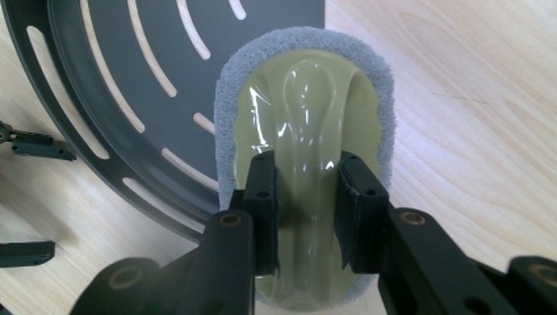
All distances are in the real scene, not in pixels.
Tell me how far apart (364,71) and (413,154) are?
13.5cm

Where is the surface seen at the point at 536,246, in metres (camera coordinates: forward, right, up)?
(0.216, 0.197, -0.068)

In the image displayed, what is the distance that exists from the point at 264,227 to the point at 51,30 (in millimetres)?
271

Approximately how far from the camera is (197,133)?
23.3cm

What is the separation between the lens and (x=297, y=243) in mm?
95

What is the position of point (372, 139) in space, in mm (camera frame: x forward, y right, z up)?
(114, 38, 7)

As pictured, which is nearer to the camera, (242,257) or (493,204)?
(242,257)

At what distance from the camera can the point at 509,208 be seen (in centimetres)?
21.5

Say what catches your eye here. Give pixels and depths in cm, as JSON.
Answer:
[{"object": "sponge", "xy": [305, 143], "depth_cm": 9.2}, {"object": "desk", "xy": [473, 99], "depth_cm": 21.0}, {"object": "slotted dark plate", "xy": [151, 79], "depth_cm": 23.2}]

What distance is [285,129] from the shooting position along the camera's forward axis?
0.307ft

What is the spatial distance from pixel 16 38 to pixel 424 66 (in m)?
0.292

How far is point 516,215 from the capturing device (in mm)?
215

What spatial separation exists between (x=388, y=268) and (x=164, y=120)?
8.28 inches

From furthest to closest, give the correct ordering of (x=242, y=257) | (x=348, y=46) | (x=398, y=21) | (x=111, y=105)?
(x=111, y=105), (x=398, y=21), (x=348, y=46), (x=242, y=257)

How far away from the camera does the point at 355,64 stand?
10.5 centimetres

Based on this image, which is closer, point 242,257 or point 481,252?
point 242,257

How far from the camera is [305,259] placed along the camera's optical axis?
9.6cm

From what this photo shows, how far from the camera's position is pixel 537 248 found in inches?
8.51
